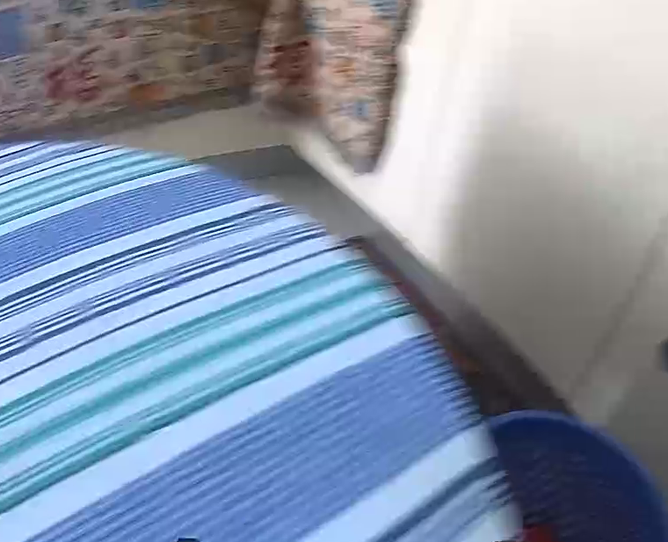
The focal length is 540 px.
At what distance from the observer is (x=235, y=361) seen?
22.1 centimetres

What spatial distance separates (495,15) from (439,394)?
0.652m

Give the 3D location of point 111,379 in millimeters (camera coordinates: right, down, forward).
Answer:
(-92, 41, 204)

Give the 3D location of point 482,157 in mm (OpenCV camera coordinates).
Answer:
(219, -178, 780)

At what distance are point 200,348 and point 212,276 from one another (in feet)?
0.171

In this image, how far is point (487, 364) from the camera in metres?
0.895

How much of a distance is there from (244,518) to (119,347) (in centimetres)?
9.9

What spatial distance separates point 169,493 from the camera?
0.542 feet

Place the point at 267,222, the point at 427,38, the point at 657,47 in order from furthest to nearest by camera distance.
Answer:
the point at 427,38, the point at 657,47, the point at 267,222

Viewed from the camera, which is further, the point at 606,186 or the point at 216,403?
the point at 606,186

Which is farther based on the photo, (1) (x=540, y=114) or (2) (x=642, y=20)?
(1) (x=540, y=114)

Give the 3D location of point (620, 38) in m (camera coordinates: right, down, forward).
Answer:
(0.327, -0.296, 0.529)

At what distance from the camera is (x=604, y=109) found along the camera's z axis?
580 mm

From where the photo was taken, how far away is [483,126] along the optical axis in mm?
762

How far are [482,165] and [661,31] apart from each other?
35.4cm

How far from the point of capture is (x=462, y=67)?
76.4cm

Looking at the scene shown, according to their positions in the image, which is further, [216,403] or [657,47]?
[657,47]

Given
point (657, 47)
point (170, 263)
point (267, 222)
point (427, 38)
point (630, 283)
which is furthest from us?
point (427, 38)

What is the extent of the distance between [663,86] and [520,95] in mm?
216

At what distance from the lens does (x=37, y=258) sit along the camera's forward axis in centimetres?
26.5

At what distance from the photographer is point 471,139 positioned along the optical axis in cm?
79.1

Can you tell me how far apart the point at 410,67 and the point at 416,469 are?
2.633 feet

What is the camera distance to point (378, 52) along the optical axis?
869mm
